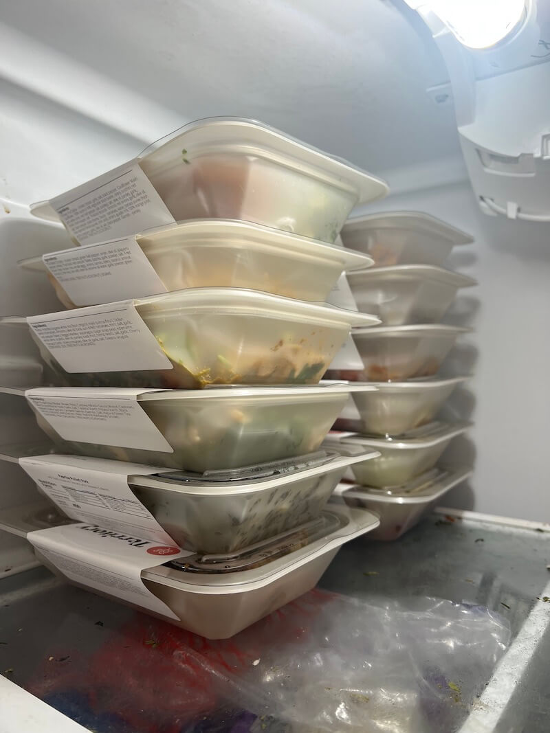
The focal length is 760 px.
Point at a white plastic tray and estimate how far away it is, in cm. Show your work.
Position in the image: (208, 340)
Edges: (0, 319), (375, 323)
Size in pixels = sqrt((375 - 0)^2 + (323 - 319)^2) = 375 px
True size ≈ 20.7 cm
Depth = focal length * true size / size in pixels = 760 * 20.7 / 375 = 42.0 cm
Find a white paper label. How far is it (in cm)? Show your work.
Position in the image: (105, 560)
Edges: (29, 534), (177, 617)
Size in pixels = sqrt((177 - 29)^2 + (617 - 534)^2) = 170 px
True size ≈ 9.5 cm
Depth = focal length * true size / size in pixels = 760 * 9.5 / 170 = 42.5 cm
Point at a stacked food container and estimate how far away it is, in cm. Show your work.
Position in the image: (205, 364)
Edges: (201, 122), (209, 635)
Size in pixels = sqrt((209 - 201)^2 + (635 - 122)^2) = 513 px
True size ≈ 28.4 cm
Depth = focal length * true size / size in pixels = 760 * 28.4 / 513 = 42.1 cm
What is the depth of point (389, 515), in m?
0.559
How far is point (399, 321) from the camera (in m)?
0.565
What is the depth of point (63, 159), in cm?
53.6
